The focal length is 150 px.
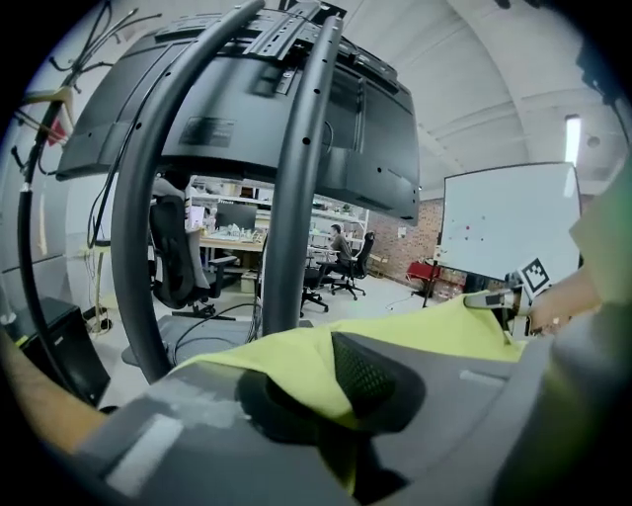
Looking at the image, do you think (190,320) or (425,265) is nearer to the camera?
(190,320)

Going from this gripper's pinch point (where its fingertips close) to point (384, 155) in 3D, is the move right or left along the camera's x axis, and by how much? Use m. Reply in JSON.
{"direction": "right", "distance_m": 0.171}

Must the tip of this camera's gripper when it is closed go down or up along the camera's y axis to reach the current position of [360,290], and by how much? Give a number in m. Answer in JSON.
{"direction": "down", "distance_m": 0.576}

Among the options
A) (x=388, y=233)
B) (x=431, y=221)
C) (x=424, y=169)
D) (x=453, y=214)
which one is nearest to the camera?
(x=453, y=214)

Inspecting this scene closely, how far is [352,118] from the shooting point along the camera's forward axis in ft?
0.971

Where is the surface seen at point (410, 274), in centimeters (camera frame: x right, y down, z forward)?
(208.5, 43.7, 310.9)

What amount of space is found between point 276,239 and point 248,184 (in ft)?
10.461

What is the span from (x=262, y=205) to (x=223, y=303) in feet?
5.959

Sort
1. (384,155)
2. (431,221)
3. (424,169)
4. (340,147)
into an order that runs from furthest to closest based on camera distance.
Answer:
(431,221) > (424,169) > (384,155) > (340,147)

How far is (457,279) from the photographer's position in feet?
7.385

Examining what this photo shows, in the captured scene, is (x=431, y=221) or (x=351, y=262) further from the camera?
(x=431, y=221)

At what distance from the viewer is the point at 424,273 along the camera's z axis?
282.5cm

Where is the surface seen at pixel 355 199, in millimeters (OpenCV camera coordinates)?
(84, -129, 327)

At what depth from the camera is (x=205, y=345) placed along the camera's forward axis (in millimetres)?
259

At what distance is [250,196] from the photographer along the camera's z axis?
9.876 ft

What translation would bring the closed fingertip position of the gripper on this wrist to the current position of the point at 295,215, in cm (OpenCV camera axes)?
(-3.3, -9.6, 4.6)

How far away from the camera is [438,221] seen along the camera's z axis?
2.942m

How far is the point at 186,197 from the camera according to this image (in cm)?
72.1

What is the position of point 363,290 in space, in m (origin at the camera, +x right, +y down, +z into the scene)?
(0.889, 0.697, 2.875)

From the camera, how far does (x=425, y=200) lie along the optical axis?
3285 mm

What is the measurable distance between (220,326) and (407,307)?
8.555 feet

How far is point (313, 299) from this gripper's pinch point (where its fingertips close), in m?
1.781

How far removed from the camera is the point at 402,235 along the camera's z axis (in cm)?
395.8

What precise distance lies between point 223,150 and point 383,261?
179.77 inches

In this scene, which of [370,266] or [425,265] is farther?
[370,266]

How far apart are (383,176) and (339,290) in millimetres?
2484

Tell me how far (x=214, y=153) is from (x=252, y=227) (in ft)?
6.988
